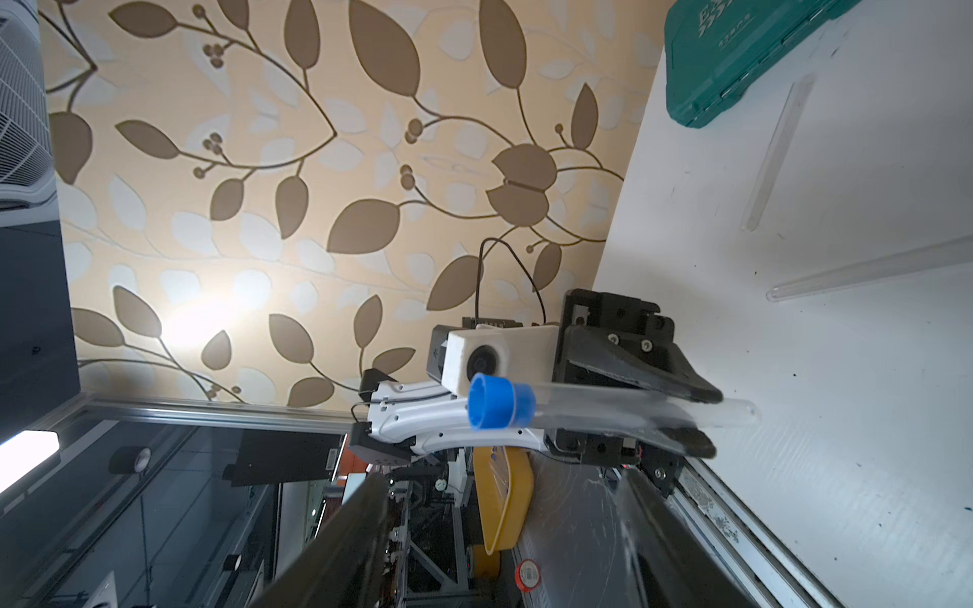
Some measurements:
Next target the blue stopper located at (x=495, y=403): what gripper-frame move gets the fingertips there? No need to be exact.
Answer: 0 cm to the left, 1 cm up, 2 cm forward
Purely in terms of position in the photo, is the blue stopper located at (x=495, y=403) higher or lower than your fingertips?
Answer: higher
